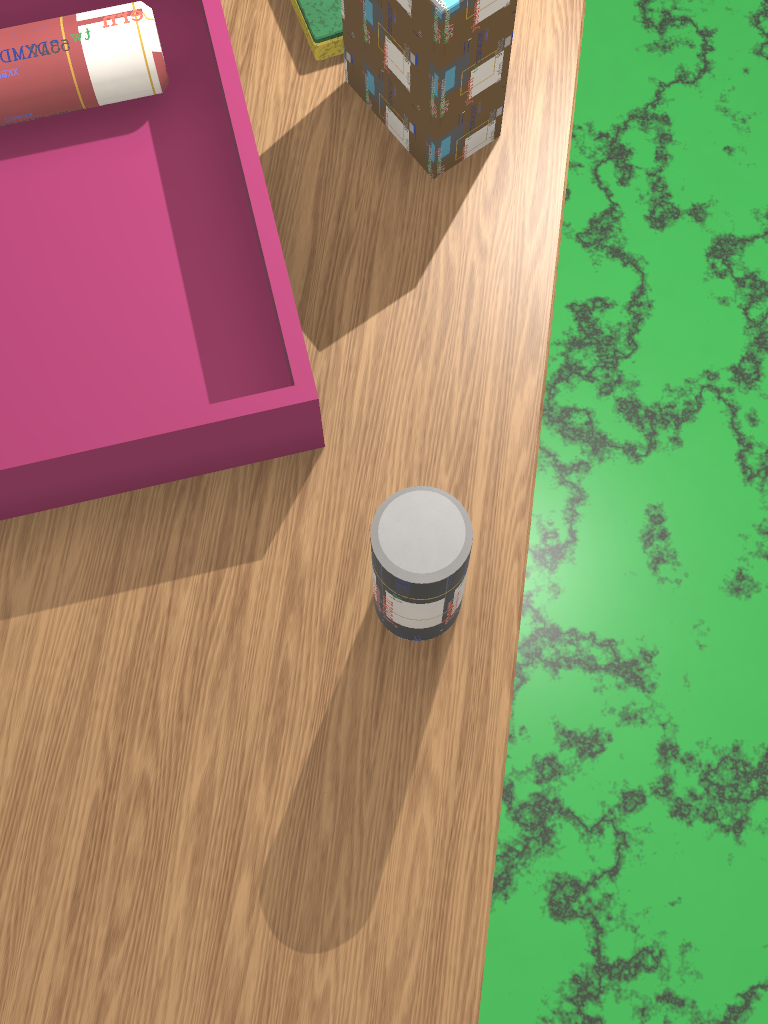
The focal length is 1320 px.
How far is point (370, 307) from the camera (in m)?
0.872
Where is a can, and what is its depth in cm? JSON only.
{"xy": [420, 561], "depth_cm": 67.4}
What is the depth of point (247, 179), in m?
0.817
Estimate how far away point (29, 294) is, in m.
0.873
